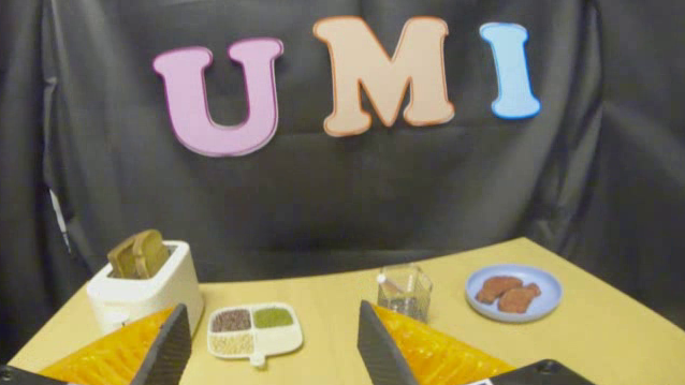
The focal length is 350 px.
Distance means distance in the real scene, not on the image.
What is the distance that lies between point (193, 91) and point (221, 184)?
0.248 meters

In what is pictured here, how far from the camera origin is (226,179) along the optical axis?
75.3 cm

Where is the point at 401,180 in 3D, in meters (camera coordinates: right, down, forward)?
(0.144, -0.032, 0.853)

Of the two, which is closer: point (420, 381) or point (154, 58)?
point (420, 381)

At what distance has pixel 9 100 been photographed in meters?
0.480

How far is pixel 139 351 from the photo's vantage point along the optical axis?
0.309ft

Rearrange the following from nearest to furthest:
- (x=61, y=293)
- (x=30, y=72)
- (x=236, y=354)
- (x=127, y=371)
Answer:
1. (x=127, y=371)
2. (x=236, y=354)
3. (x=30, y=72)
4. (x=61, y=293)

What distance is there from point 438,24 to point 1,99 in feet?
3.477

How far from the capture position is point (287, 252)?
83.4 centimetres

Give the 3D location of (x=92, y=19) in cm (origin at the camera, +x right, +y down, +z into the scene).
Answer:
(-56.3, -46.3, 56.9)

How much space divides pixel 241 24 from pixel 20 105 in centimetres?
55.9

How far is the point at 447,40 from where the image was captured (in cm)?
79.3

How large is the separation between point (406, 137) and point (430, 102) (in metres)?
0.119

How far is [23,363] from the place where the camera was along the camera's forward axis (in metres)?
0.312

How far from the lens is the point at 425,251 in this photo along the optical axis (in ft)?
3.015

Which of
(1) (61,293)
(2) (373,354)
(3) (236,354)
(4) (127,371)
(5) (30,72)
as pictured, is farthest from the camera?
(1) (61,293)

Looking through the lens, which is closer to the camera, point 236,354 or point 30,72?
point 236,354

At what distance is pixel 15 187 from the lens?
0.522 metres

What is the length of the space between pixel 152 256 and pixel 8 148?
1.598 ft

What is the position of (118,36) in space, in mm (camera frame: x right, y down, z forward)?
(-495, -407, 606)

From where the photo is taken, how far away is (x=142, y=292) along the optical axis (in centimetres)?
38.0

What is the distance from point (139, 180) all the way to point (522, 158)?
100.9 centimetres
